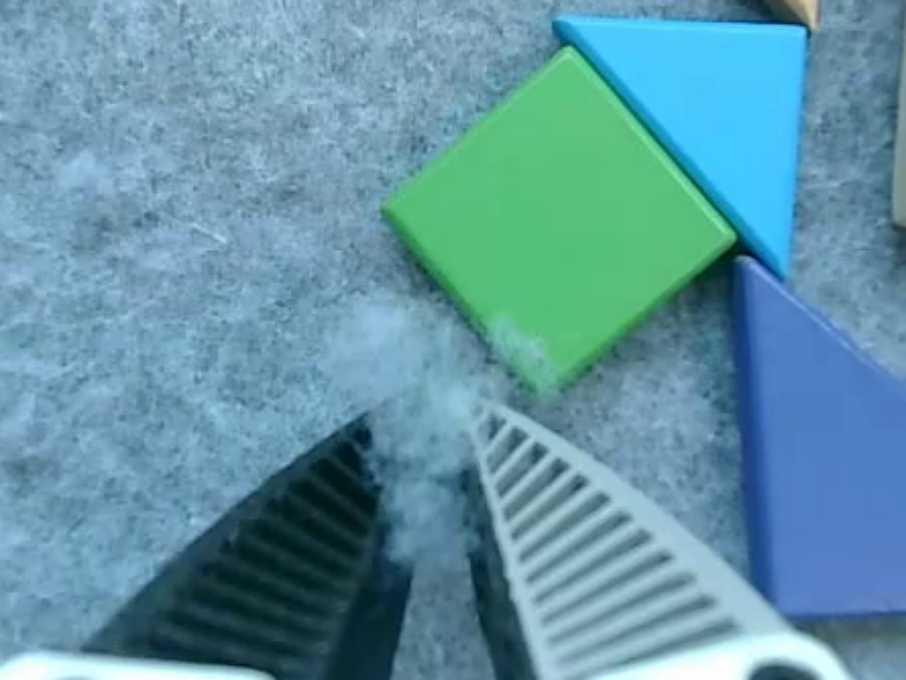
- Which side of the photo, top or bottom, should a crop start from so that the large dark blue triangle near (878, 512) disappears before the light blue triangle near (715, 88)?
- Bottom.
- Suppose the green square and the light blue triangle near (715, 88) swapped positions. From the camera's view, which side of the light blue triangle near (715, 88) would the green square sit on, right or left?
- Right.
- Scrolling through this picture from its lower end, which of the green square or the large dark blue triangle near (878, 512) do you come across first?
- The large dark blue triangle.
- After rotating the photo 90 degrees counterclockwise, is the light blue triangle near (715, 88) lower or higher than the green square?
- Higher.
